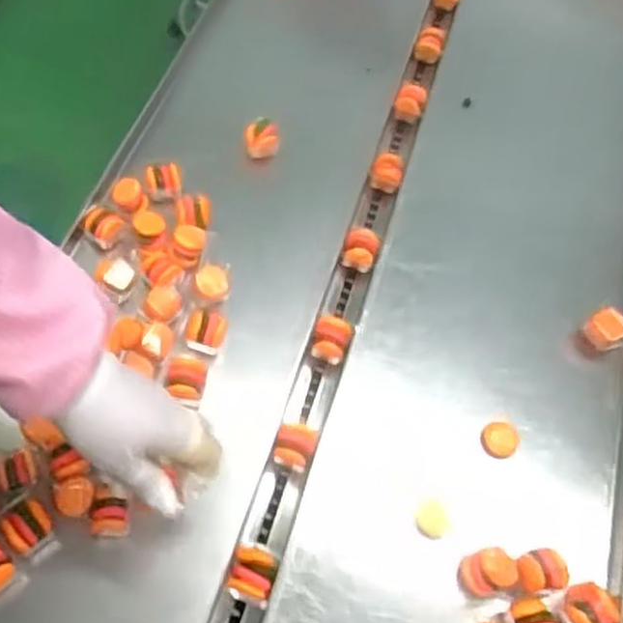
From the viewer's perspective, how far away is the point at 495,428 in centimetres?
63.2

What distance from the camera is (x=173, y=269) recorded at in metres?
0.627

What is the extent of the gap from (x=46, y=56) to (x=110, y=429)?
1.937 m

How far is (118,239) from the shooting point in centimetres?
64.9

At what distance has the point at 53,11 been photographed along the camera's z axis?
2.023m

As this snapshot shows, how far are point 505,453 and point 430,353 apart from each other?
0.098m

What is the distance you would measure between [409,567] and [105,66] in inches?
73.41

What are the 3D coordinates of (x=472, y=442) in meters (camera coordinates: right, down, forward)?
(0.125, 0.104, 0.625)

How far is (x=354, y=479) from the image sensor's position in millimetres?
602

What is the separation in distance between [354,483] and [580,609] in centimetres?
17.0

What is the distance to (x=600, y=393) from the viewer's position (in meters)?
0.674

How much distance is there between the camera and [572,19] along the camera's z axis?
1004mm

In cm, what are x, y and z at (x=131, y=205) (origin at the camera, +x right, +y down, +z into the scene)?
(-16.7, -9.9, 66.0)

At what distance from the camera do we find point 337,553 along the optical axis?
1.877 ft

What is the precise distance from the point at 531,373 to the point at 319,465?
202 mm

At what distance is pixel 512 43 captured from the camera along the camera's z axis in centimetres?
104.1

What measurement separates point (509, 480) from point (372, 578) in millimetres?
136

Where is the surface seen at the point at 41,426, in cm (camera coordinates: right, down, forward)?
(-20.7, 8.8, 54.4)
